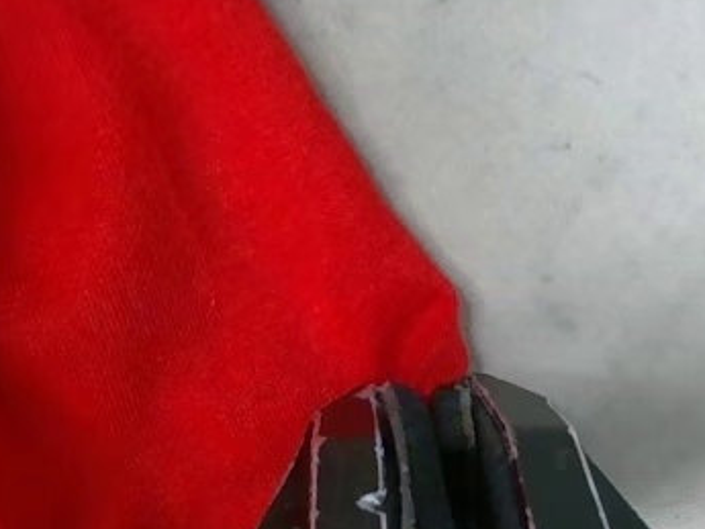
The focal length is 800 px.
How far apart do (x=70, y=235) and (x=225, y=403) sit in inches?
1.11

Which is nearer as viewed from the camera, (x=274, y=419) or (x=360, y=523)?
(x=360, y=523)

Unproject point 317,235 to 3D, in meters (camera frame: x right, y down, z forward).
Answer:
(-0.004, -0.003, 0.098)

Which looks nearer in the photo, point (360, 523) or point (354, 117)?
point (360, 523)

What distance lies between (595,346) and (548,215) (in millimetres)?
18

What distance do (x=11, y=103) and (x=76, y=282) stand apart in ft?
0.085

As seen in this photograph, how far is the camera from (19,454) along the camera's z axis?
0.092 meters

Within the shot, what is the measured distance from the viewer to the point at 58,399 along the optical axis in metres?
0.095

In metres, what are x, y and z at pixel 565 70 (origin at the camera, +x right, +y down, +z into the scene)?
(0.027, -0.025, 0.105)

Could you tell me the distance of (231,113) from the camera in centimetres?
10.1

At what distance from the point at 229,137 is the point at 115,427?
3.8cm

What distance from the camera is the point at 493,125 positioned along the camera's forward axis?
10.5 cm

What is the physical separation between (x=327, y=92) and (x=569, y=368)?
0.048 metres

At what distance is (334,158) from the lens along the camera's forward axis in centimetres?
10.0

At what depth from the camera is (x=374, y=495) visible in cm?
6.8

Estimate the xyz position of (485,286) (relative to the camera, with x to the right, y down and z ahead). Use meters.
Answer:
(0.017, 0.003, 0.104)

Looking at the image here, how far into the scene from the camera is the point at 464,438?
0.081 metres

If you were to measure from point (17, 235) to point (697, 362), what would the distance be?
0.286 feet

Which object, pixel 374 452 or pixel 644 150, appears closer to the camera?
pixel 374 452

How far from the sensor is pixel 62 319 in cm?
9.6

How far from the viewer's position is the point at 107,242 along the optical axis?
97mm
